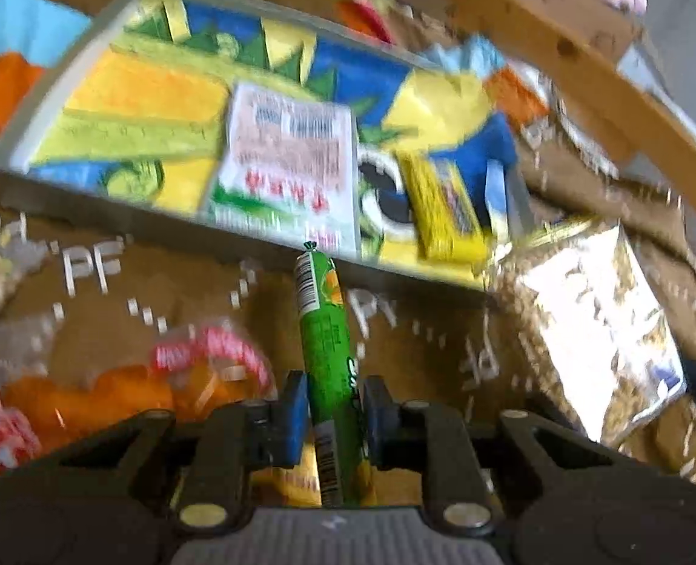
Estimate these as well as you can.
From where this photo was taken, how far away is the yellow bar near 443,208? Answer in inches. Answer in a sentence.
The distance between the lens and the yellow bar near 443,208 is 12.3 inches.

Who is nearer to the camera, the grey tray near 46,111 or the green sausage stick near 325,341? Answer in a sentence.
Between the grey tray near 46,111 and the green sausage stick near 325,341, the lens is nearest to the green sausage stick.

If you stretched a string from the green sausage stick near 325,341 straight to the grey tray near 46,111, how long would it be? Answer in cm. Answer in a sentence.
The distance separating the green sausage stick near 325,341 and the grey tray near 46,111 is roughly 23.0 centimetres.

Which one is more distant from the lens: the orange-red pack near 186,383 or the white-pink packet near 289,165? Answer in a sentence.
Checking the orange-red pack near 186,383 against the white-pink packet near 289,165, the farther from the camera turns out to be the white-pink packet.

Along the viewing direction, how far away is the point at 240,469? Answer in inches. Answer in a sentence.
From the viewpoint of this photo, the point at 240,469 is 2.9 inches away.

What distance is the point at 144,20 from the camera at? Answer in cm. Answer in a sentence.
In this image, the depth of the point at 144,20 is roughly 31.7 centimetres.

